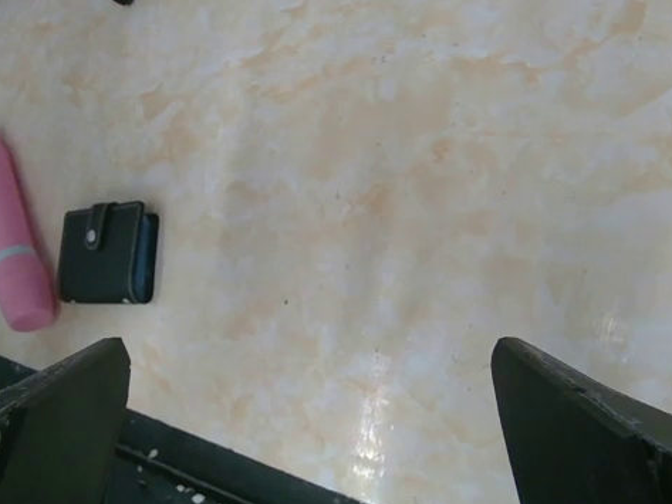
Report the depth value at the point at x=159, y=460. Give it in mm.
That's 464 millimeters.
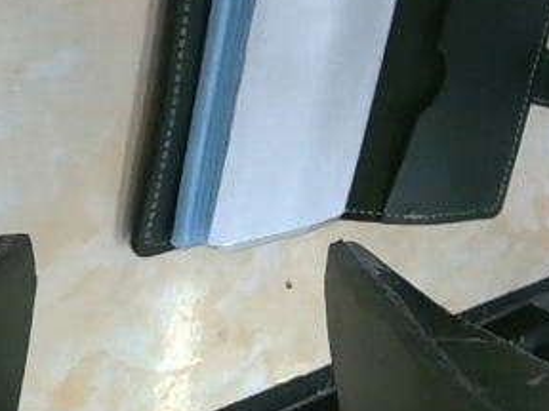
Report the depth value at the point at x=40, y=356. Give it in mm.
That's 222 millimeters.
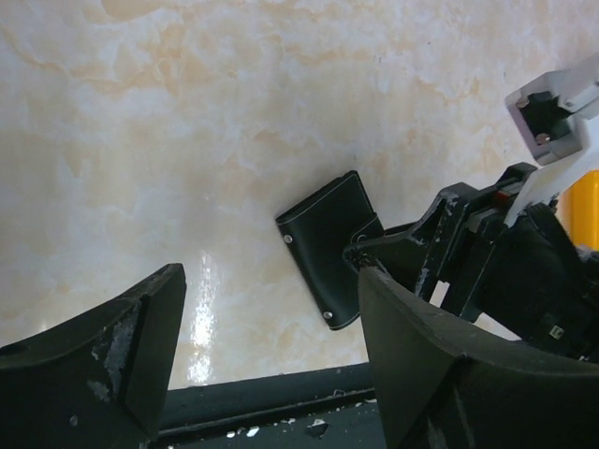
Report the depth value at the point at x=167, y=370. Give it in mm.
That's 122 millimeters.
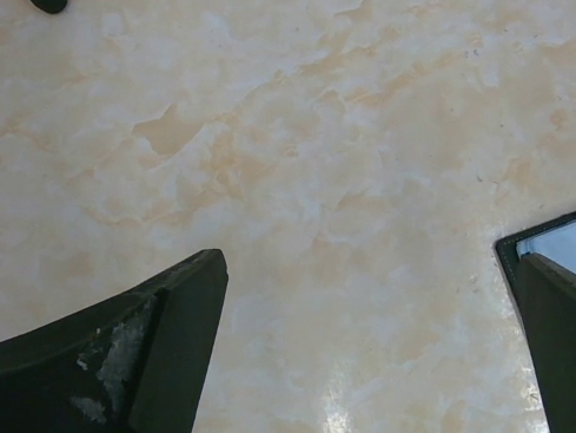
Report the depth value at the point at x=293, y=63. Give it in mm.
That's 336 millimeters.
